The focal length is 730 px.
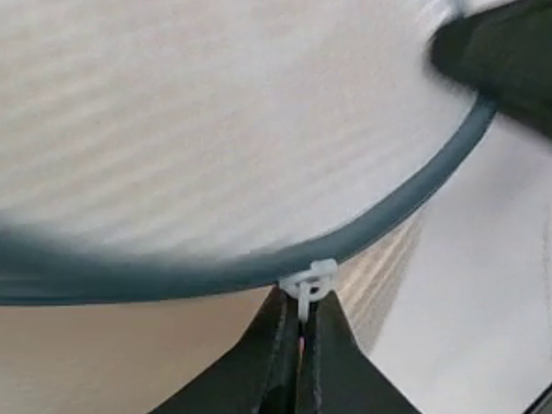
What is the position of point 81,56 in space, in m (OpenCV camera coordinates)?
(-0.037, -0.029, 0.143)

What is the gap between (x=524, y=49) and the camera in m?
0.163

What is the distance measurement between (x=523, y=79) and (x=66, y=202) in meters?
0.101

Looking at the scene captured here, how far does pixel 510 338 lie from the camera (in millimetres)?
383

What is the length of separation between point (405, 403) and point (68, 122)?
8.7cm

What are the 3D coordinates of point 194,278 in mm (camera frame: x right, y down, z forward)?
(-15, 14, 142)

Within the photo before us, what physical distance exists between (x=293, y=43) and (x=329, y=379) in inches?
3.45

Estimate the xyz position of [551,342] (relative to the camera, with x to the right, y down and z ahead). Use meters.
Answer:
(0.156, 0.077, 0.402)

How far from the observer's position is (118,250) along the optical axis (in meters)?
0.140

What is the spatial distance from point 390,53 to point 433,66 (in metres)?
0.011

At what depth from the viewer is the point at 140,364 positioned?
262 mm

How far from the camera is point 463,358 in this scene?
1.174ft

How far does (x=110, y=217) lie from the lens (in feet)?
0.462

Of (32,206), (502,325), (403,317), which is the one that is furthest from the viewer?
(502,325)

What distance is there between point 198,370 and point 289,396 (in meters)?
0.189

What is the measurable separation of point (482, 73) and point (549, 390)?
279mm

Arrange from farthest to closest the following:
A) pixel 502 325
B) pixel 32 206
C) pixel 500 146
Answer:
pixel 500 146, pixel 502 325, pixel 32 206

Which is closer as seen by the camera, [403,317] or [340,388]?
[340,388]

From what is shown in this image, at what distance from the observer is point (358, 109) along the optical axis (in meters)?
0.161

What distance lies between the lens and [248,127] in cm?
15.2

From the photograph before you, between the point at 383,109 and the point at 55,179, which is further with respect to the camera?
the point at 383,109

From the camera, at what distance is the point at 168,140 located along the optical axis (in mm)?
147

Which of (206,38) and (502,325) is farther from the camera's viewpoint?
(502,325)
